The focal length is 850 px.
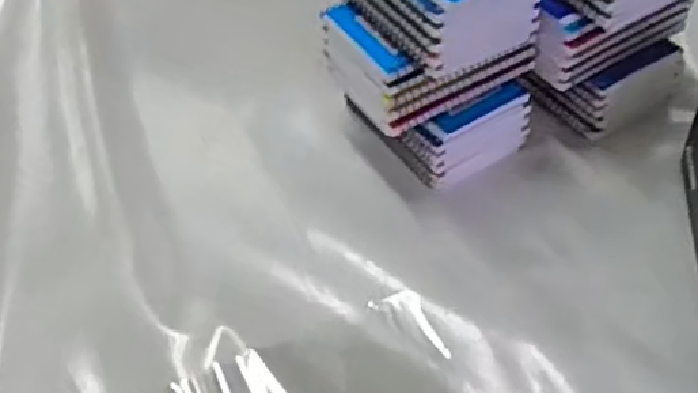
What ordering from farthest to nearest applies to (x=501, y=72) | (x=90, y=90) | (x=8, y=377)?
(x=90, y=90), (x=501, y=72), (x=8, y=377)

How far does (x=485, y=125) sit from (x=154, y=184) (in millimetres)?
252

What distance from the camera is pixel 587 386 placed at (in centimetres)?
52.0

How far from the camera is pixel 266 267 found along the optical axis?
1.913 feet

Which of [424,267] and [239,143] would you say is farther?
[239,143]

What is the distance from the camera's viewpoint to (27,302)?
1.910 feet

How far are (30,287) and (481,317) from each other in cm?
30.9

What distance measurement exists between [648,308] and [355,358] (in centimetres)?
19.9

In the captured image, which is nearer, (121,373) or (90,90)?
(121,373)

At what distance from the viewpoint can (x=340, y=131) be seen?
0.695 m

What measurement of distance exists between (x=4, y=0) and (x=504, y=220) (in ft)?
1.904

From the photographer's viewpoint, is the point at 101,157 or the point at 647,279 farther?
the point at 101,157

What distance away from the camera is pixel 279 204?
62.1 cm

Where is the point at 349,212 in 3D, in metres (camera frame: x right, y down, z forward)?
(0.001, 0.012, 0.617)

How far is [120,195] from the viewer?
0.638 meters

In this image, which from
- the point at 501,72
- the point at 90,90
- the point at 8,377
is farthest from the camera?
the point at 90,90

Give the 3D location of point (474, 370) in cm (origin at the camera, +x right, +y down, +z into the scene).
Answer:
(7.6, 10.5, 50.9)

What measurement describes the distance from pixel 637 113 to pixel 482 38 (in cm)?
18.2

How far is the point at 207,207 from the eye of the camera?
0.625 m

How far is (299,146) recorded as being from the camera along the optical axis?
26.63 inches

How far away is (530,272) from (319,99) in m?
0.257

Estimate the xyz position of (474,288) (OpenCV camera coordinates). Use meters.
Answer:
(0.085, 0.062, 0.568)

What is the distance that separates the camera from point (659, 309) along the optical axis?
555 millimetres
